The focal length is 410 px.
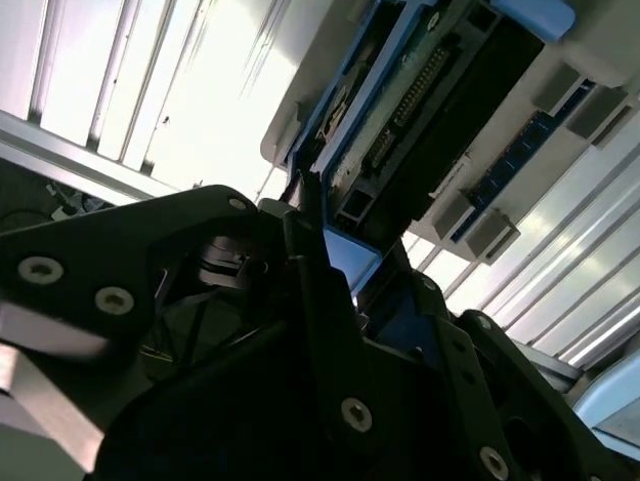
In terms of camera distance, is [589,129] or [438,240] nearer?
[589,129]

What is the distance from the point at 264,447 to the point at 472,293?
354 millimetres

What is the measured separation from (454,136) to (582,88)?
203mm

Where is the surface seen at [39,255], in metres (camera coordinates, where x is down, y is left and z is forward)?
(0.002, 0.045, 0.065)

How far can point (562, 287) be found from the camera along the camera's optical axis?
37.9 centimetres

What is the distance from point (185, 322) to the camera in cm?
132.3

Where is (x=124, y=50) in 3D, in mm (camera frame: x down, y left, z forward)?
(-123, 127, 259)

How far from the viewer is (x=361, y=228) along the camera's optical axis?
4.77 inches

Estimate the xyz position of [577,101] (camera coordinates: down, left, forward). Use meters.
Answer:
(-0.087, -0.160, 0.252)

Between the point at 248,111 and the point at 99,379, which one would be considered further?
the point at 248,111

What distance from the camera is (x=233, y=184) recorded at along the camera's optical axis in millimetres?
313

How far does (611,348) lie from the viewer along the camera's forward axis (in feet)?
1.385

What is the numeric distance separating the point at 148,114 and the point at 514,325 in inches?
14.84

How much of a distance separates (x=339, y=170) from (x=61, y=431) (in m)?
0.102

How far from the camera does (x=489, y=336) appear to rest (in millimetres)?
112

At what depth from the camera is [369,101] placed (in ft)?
0.440

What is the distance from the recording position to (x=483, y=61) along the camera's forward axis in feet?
0.328

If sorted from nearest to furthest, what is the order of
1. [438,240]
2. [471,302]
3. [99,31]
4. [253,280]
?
[253,280] → [99,31] → [438,240] → [471,302]

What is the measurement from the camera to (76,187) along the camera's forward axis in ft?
1.009

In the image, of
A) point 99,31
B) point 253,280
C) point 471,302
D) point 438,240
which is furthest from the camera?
point 471,302

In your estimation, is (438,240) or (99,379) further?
(438,240)

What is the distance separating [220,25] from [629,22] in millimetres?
214

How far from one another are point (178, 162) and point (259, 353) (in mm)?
258
